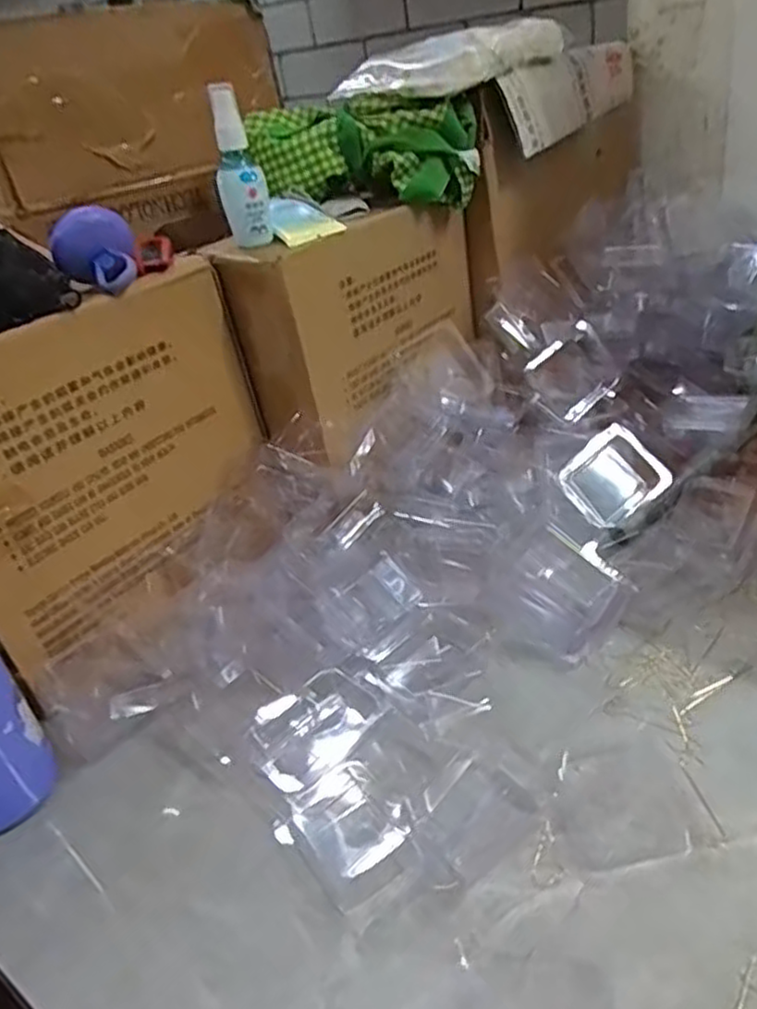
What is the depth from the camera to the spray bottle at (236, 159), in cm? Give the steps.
Edge pixels: (216, 82), (257, 247)
True size across the view ~ 13.9 cm
Apparent size = sqrt((257 - 216)**2 + (247 - 82)**2) = 170 px
Focal length ~ 730 px
Depth = focal length * true size / apparent size = 730 * 13.9 / 170 = 59.7 cm
